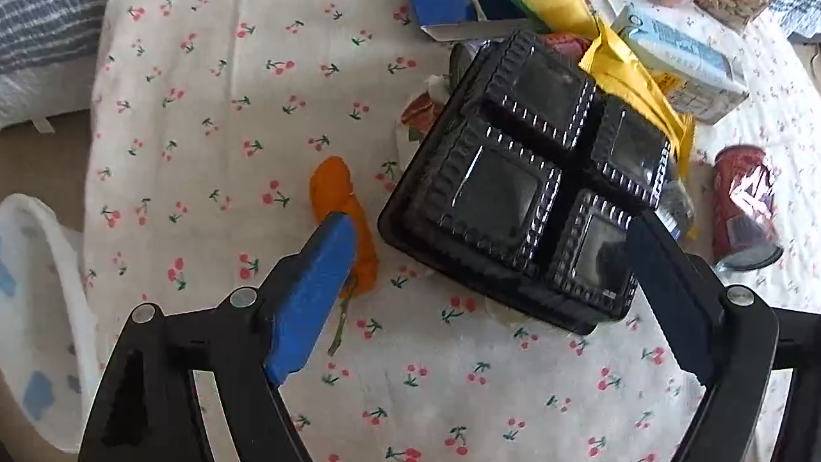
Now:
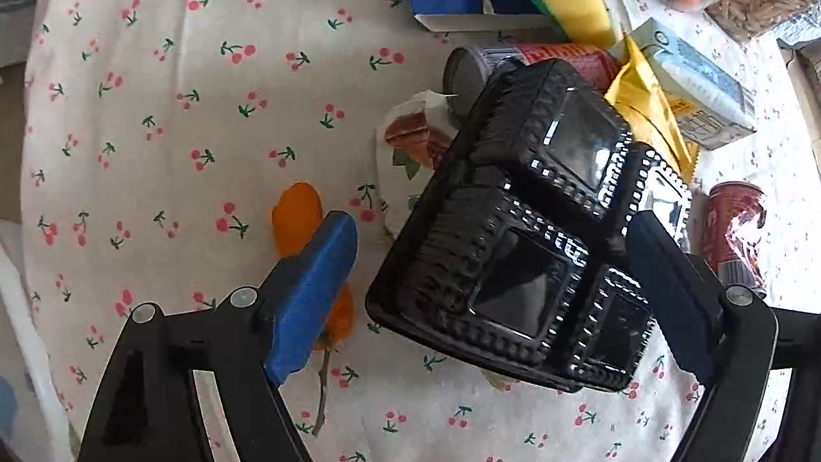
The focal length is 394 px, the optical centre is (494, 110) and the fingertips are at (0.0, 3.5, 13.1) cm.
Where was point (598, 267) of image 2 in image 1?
[576, 191]
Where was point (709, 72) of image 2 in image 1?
[688, 46]
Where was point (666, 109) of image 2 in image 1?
[650, 82]
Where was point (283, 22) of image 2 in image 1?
[316, 43]
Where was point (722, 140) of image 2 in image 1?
[719, 111]
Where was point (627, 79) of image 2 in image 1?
[601, 52]
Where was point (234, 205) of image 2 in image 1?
[278, 182]
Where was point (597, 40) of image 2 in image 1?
[576, 29]
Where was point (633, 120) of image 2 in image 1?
[604, 81]
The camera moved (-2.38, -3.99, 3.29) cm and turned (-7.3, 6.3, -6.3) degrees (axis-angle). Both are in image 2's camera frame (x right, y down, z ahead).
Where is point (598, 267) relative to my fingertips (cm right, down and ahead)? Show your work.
Match in image 1: (576, 191)
Lens distortion: too large to triangulate
Depth by eye ~ 12.0 cm
Right of the camera ~ 3.4 cm
Down from the camera ~ 5.2 cm
From the fingertips = (right, down, depth) - fingertips = (3.4, 5.2, 12.0) - (0.0, 3.5, 13.1) = (3.4, 1.7, -1.1) cm
Between the fingers? maybe
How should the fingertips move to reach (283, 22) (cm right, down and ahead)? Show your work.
Match in image 1: (316, 43)
Lens distortion: large, but it mostly cancels out here
With the camera's turn undone = (316, 43) rotated by (7.3, -6.3, 6.3) degrees = (266, -40)
Shift in y = -40 - 22 = -62 px
Pixels from centre = -40 - 110 = -150 px
Depth = (focal length * move down - pixels from centre * move ahead) / shift = (394 * (-3.99) - (-150) * 3.29) / (-62) = (-1572.06 - (-493.5)) / (-62) = -1078.56 / (-62) = 17.4 cm
Right of the camera ~ -10.6 cm
Down from the camera ~ -4.4 cm
From the fingertips = (right, down, depth) - fingertips = (-10.6, -4.4, 17.4) - (0.0, 3.5, 13.1) = (-10.6, -7.9, 4.3) cm
Between the fingers? no
